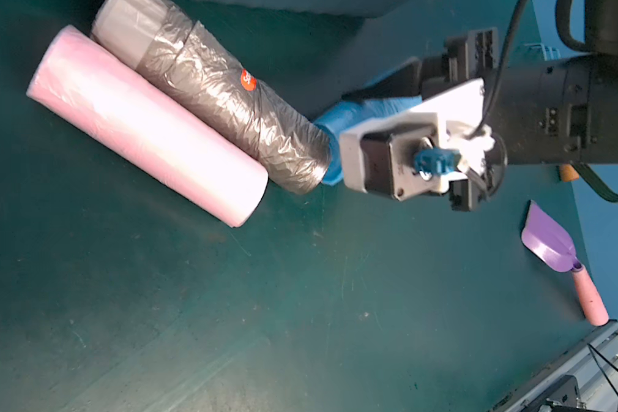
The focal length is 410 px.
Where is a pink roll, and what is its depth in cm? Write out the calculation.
Position in the image: (83, 82)
Opposite edges: (130, 161), (170, 98)
Size in pixels = √((170 - 130)² + (161 - 98)²) = 75 px
True size ≈ 3.7 cm
Distance = focal length · true size / size in pixels = 410 · 3.7 / 75 = 20.2 cm
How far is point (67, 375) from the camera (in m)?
0.204
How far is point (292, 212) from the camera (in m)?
0.301
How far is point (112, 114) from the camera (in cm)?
19.9
